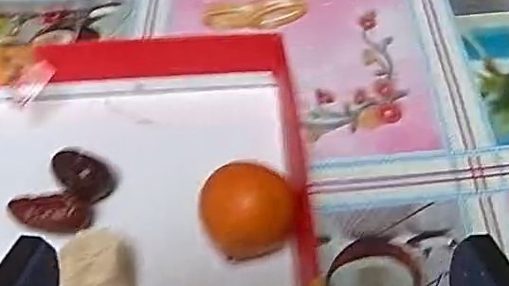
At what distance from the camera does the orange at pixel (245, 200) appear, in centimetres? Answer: The estimated depth of the orange at pixel (245, 200) from the camera is 18.6cm.
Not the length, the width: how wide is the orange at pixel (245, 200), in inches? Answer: A gripper closing on the orange at pixel (245, 200) needs an opening of about 1.2in.
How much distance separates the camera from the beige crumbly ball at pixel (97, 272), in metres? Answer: The z-distance from the camera to the beige crumbly ball at pixel (97, 272) is 0.183m.
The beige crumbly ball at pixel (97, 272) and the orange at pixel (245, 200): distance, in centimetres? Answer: The 3D distance between the beige crumbly ball at pixel (97, 272) and the orange at pixel (245, 200) comes to 5.5cm.
